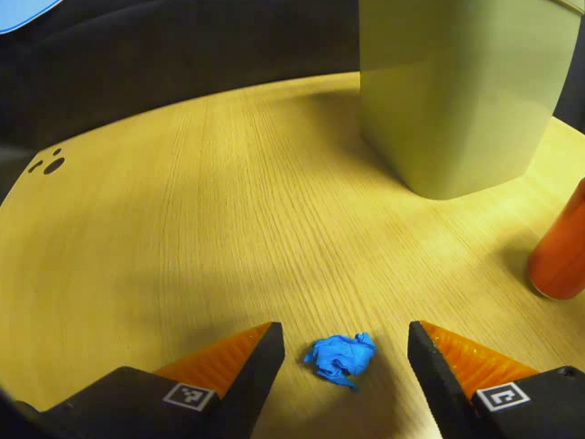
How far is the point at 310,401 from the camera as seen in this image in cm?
13.8

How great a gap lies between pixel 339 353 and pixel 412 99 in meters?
0.221

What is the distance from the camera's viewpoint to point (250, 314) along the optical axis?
18.6 centimetres

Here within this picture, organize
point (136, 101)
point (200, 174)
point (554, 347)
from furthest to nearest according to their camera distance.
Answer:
point (136, 101) > point (200, 174) > point (554, 347)

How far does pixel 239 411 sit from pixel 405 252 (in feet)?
0.574

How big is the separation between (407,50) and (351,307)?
0.741ft

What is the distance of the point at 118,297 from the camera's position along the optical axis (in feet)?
0.657

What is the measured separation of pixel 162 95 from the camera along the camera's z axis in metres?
0.458

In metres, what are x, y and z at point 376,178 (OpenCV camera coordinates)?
(0.082, -0.046, 0.273)

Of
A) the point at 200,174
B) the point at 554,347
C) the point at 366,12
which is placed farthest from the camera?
the point at 200,174

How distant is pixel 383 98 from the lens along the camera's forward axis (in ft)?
0.832

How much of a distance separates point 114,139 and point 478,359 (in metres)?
0.535

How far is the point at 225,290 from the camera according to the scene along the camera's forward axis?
20.1 centimetres

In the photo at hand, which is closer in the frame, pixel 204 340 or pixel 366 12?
pixel 204 340

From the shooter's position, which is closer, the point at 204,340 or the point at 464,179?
the point at 204,340

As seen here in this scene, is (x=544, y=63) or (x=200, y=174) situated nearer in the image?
(x=544, y=63)

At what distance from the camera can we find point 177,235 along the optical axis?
24.3 centimetres

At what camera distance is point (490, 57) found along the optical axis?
5.17 inches

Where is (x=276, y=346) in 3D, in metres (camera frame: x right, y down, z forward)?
(-0.011, 0.074, 0.137)

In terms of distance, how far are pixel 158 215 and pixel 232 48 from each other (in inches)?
14.22

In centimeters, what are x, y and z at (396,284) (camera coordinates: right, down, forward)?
(7.2, 5.3, 19.0)

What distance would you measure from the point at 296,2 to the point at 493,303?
546 mm

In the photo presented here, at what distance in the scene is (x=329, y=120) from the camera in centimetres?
37.1
